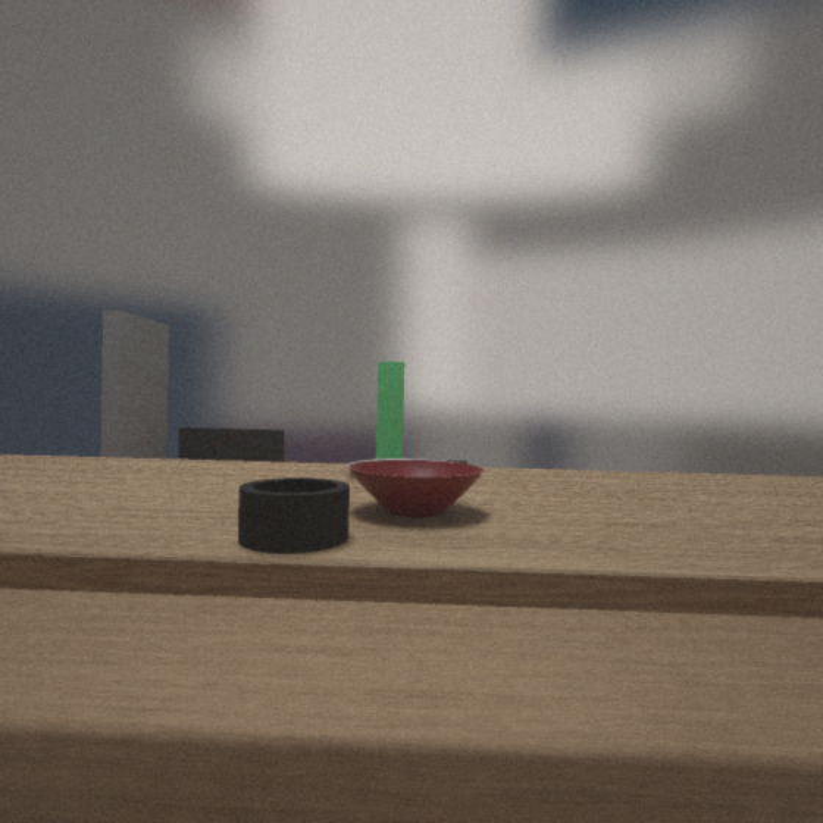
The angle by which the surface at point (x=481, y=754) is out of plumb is 90 degrees.
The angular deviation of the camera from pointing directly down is 89 degrees.
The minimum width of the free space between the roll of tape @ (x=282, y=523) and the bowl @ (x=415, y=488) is 38 mm.
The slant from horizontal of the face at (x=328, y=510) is 90 degrees.
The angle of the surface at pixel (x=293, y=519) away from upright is 0 degrees.
